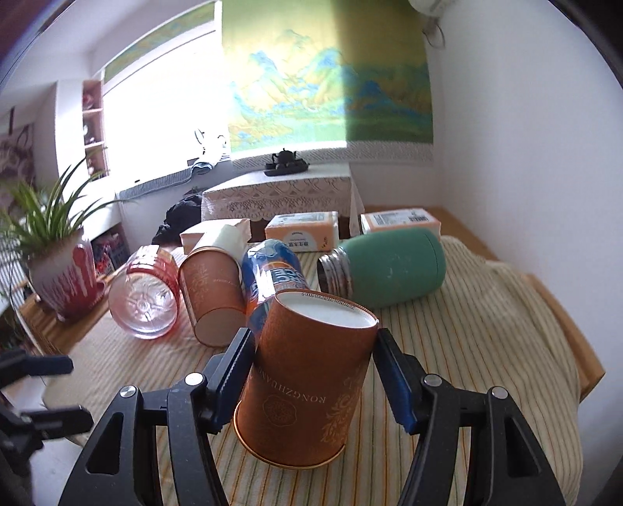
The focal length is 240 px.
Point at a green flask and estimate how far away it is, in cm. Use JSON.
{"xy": [388, 267], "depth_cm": 20.7}
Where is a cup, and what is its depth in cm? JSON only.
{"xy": [293, 415], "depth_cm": 9.1}
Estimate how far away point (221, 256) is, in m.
0.24
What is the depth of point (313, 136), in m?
1.47
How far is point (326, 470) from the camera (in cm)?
11.0
